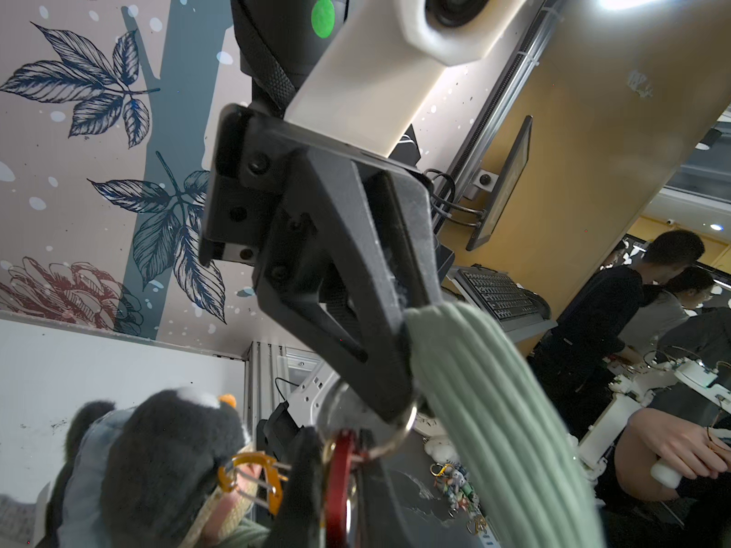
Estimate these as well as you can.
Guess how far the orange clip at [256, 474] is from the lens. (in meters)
around 0.073 meters
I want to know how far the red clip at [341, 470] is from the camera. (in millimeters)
around 74 millimeters
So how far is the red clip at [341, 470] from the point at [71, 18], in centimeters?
around 67.9 centimeters
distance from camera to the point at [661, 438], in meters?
around 0.686 meters
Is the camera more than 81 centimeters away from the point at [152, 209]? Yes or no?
no
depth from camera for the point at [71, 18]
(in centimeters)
around 41.4 centimeters
